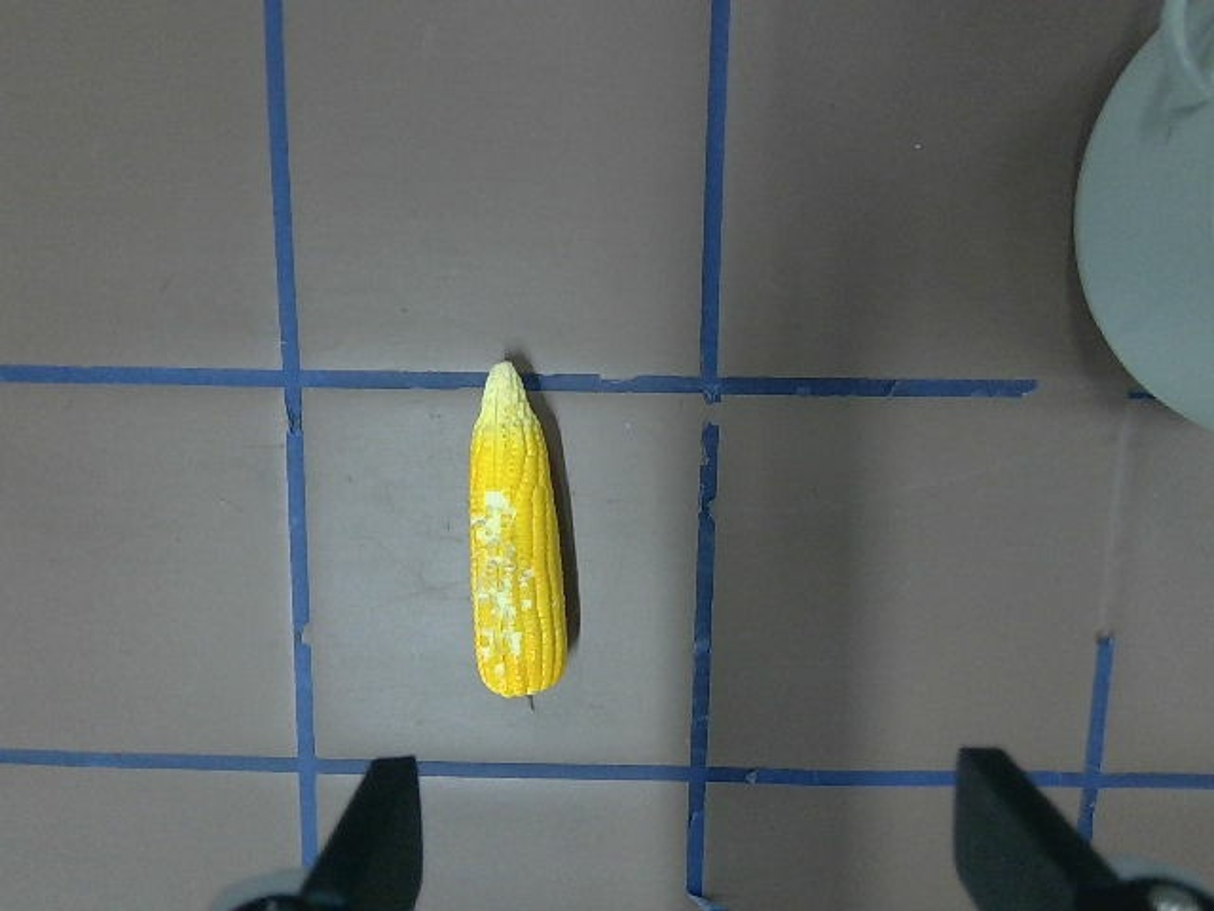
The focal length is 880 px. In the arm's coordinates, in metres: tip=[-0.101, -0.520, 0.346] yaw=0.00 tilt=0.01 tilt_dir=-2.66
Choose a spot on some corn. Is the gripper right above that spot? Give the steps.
Corn: pixel (513, 503)
Where the gripper would land: (641, 487)
Gap right in the picture ≈ -0.070 m
Gap up in the picture ≈ -0.001 m
Picture right, in the arm's axes = (cos(yaw), sin(yaw)) = (cos(0.00), sin(0.00)) = (1.000, 0.000)
Picture up, in the arm's axes = (-sin(yaw), cos(yaw)) = (0.000, 1.000)
Move = gap right × picture right + gap up × picture up = -0.070 × (1.000, 0.000) + (-0.001) × (0.000, 1.000) = (-0.070, -0.001) m
Target = tip + move = (-0.101, -0.520) + (-0.070, -0.001) = (-0.171, -0.521) m
Length of the move = √((-0.070)² + (-0.001)²) = 0.070 m
Lined up (within 0.02 m)? 0.070 ≥ 0.02, so no
